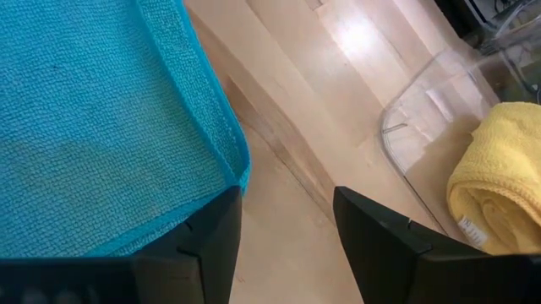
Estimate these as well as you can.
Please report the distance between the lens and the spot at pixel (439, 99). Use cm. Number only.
23.4
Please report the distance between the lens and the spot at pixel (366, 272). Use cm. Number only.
8.0
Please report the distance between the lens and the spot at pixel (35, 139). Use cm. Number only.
11.8
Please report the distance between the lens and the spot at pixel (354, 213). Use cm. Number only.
8.5
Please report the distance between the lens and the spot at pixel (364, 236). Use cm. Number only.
7.9
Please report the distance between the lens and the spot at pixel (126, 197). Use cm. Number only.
12.7
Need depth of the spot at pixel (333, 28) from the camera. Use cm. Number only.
20.6
